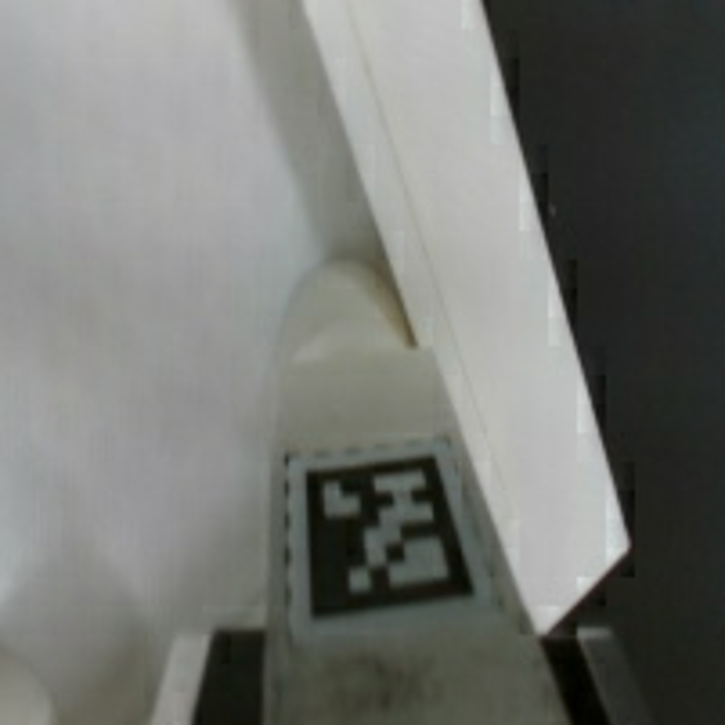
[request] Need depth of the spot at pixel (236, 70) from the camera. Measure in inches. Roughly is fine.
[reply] 5
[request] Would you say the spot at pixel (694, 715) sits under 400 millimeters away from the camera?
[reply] Yes.
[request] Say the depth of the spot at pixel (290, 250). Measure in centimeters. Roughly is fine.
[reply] 14
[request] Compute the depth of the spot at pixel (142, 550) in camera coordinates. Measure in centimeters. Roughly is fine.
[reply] 15
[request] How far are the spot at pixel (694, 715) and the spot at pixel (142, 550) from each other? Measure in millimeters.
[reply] 164
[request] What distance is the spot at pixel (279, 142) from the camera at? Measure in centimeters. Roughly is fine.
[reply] 13
